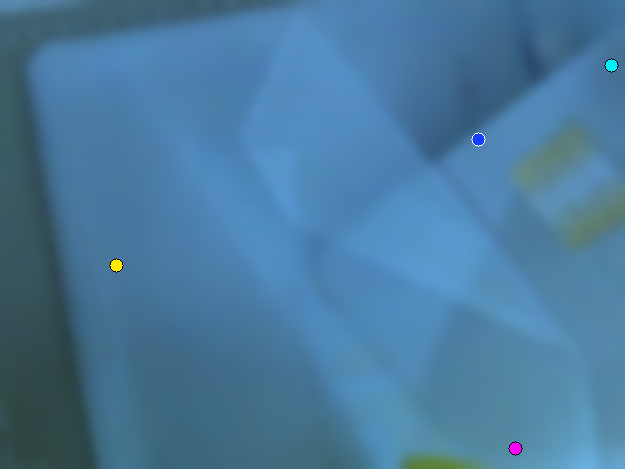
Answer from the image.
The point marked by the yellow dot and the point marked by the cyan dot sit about 62 mm from each other.
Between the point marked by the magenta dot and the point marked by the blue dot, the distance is 36 mm.
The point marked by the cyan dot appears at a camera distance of 102 mm.
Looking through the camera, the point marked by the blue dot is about 103 mm away.
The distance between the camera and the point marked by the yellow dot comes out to 97 mm.
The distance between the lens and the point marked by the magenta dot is 104 mm.
